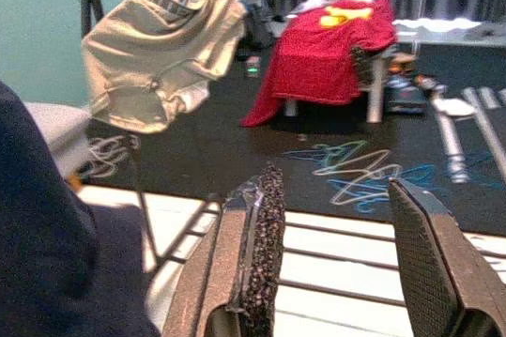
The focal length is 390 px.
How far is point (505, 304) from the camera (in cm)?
6.8
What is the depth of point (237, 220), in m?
0.084
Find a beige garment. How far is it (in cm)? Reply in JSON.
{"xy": [161, 51], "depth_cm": 67.0}
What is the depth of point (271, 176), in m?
0.106
